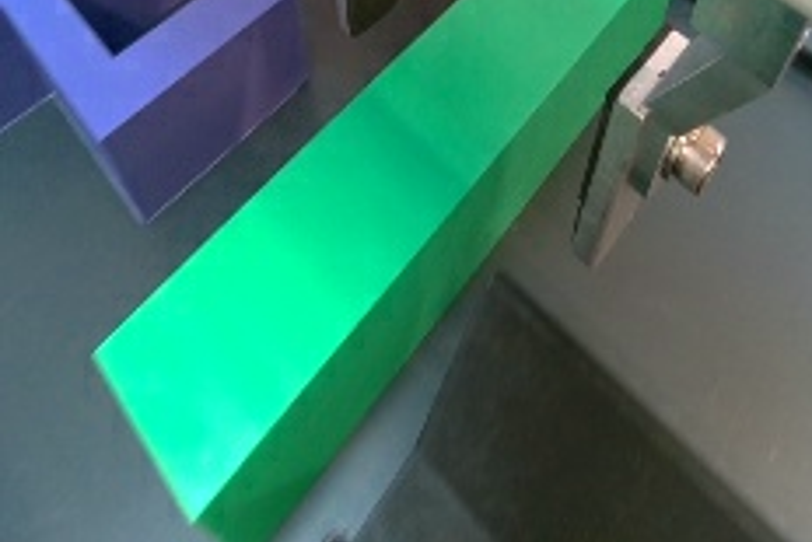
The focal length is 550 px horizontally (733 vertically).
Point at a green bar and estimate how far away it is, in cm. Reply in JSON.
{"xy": [243, 375], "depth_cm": 11.0}
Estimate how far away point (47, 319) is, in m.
0.15
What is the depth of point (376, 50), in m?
0.21
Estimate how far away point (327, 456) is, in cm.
13.6
